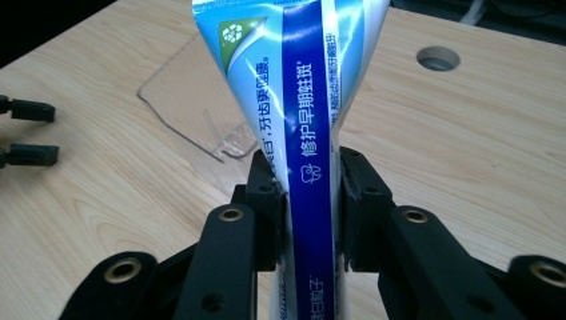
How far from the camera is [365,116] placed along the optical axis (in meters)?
0.310

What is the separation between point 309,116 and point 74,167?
1.099 feet

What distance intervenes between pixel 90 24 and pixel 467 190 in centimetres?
59.8

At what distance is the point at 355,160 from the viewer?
0.095m

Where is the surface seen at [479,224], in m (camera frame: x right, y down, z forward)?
(0.161, 0.053, 0.234)

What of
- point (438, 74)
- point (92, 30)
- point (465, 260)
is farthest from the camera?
point (92, 30)

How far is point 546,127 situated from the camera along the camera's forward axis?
0.280 metres

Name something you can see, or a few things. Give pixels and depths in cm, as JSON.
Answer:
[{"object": "toothpaste tube", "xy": [303, 114], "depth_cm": 7.9}]

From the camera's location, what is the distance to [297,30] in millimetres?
78

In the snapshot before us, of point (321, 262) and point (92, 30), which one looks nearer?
point (321, 262)

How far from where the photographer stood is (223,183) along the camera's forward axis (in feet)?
0.804

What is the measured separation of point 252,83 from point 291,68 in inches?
0.46

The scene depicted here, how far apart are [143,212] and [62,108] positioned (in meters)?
0.215

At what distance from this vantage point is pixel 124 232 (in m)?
0.265

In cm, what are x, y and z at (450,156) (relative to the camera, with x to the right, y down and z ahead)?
(15.9, -0.3, 27.2)

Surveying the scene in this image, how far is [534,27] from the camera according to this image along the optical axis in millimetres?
1331

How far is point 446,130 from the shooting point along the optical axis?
0.950ft

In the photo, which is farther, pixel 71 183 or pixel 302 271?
pixel 71 183
